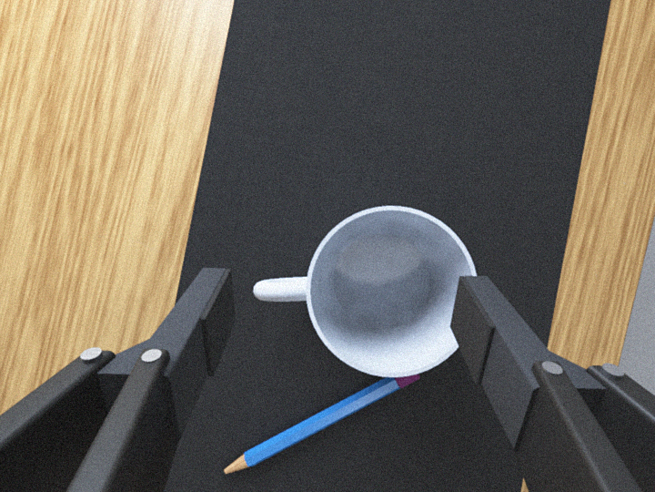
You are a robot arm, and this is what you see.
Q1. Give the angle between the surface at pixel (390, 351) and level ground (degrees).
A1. About 85°

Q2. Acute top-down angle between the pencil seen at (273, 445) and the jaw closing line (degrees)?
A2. About 31°

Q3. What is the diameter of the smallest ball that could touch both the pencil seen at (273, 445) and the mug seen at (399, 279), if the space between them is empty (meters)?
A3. About 0.022 metres

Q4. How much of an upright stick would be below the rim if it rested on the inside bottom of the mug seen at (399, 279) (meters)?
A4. About 0.071 metres

